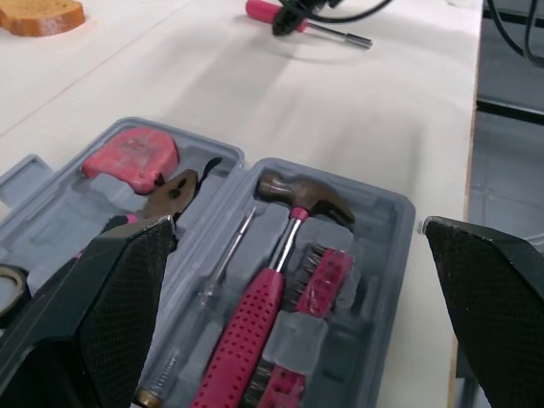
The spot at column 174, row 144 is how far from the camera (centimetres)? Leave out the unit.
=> 29.6
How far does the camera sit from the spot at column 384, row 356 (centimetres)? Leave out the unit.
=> 19.4
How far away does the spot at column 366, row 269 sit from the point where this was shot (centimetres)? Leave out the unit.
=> 23.6
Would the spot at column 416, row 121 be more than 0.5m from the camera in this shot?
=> No.
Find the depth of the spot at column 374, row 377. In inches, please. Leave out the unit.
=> 7.3
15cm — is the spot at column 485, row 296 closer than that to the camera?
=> Yes.
